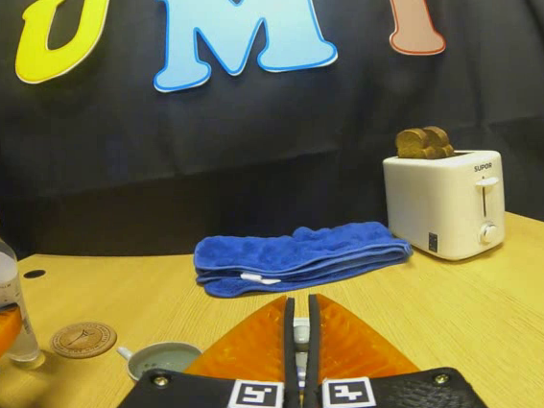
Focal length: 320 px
Q: How far does the surface at 403,193 lie from the point of view of this shot? [metres]
A: 0.485
Q: Tell me the distance from the camera to the surface at 152,186. [metres]
A: 0.599
Q: Of the surface at 65,47 and the surface at 501,354, which is a longer way from the camera?
A: surface at 65,47
Q: Camera distance of the surface at 124,109? [metres]
A: 0.563
Q: please estimate depth for the surface at 115,156
[metres]
A: 0.581
Q: Estimate how far from the lens the surface at 112,217 is. [metres]
A: 0.613
Q: how far away is the surface at 501,354 from the surface at 403,193
[metres]
A: 0.359
